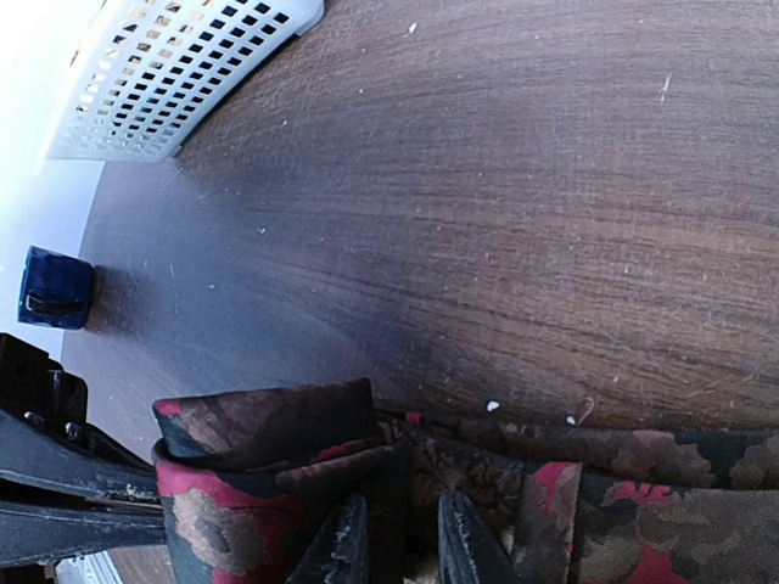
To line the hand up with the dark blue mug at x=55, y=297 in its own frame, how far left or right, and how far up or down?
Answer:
left 36.5cm, down 5.5cm
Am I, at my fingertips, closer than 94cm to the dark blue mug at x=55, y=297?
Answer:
yes
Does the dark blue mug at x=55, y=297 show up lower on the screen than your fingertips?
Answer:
no
